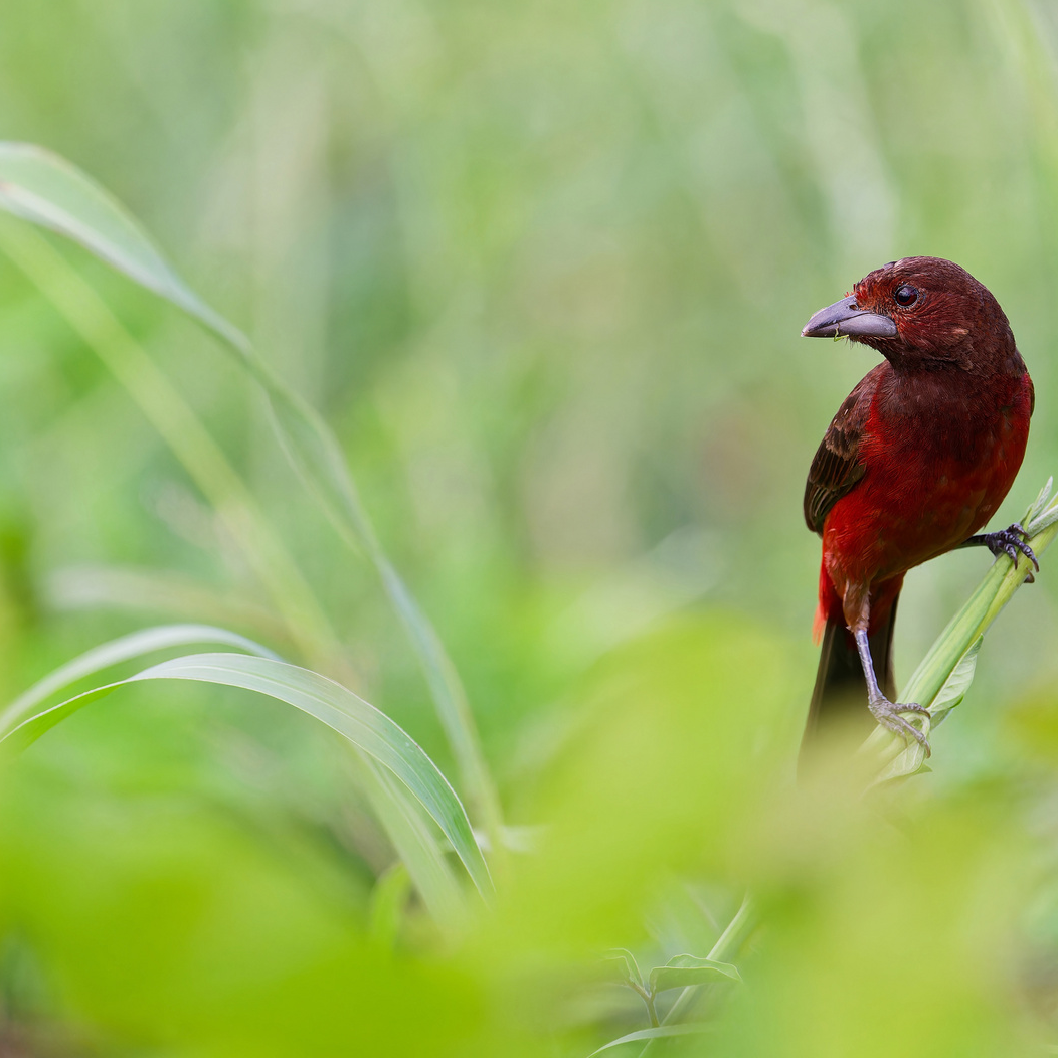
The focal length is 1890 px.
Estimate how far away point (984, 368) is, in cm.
45.0
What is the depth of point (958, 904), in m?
0.22
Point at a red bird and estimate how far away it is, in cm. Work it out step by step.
Pixel: (908, 464)
Edge pixels: (811, 742), (952, 263)
Apparent size = √((952 - 811)² + (742 - 263)²) = 499 px
Actual size ≈ 12.4 cm
Depth = focal length × actual size / apparent size = 1890 × 12.4 / 499 = 47.0 cm
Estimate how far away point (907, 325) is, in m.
0.45
